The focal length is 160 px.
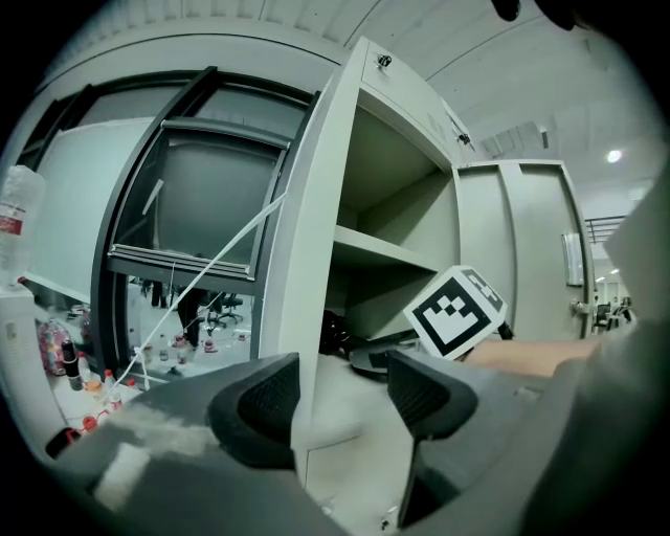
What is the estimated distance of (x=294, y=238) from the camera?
0.108 meters

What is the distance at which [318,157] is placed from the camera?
11.7 centimetres

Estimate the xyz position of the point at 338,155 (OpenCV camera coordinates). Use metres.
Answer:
(0.001, -0.104, 0.125)

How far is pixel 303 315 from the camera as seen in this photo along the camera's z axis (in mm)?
106

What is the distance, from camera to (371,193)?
449 millimetres

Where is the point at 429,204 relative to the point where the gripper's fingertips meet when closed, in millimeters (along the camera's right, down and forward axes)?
(205, -204, 211)

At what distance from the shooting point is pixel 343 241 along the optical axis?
190mm

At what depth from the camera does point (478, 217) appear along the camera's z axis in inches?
8.98

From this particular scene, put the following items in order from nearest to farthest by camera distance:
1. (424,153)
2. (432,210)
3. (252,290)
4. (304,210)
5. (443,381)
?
(443,381) < (304,210) < (424,153) < (432,210) < (252,290)

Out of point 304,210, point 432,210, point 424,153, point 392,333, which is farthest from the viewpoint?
point 392,333

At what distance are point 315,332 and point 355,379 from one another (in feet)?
0.525

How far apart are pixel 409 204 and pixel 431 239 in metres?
0.124

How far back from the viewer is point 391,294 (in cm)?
39.4

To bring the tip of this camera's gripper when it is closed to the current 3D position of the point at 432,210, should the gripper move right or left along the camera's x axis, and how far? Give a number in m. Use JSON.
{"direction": "right", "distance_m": 0.206}

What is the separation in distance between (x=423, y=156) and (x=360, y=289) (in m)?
0.404

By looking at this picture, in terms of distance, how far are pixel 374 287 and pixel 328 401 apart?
34.4cm

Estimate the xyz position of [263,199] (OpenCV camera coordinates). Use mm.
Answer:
(-406, -385, 777)

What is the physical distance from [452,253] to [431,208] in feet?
0.393

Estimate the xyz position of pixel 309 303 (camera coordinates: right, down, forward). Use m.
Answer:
(-0.020, 0.024, 0.108)

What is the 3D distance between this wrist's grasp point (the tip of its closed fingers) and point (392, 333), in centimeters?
30.6

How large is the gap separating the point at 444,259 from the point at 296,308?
300 millimetres

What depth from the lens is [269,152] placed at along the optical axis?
775 mm

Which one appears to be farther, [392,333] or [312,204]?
[392,333]

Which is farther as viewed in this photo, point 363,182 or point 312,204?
point 363,182

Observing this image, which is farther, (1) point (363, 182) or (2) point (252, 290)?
(2) point (252, 290)

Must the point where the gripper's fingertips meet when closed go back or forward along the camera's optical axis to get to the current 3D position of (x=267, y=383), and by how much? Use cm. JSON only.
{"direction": "back", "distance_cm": 5.4}

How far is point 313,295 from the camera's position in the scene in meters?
0.110
